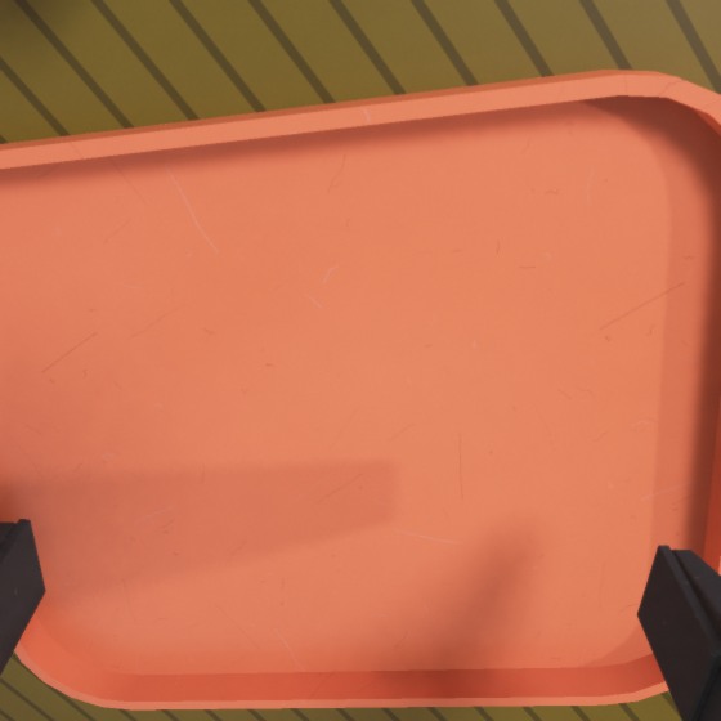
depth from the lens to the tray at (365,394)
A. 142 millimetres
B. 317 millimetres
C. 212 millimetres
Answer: A.
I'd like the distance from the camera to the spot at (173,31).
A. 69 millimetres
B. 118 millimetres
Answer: B.
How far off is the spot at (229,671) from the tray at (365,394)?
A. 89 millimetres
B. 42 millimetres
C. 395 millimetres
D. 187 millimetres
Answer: A.
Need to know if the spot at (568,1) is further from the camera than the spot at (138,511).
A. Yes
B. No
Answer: B.
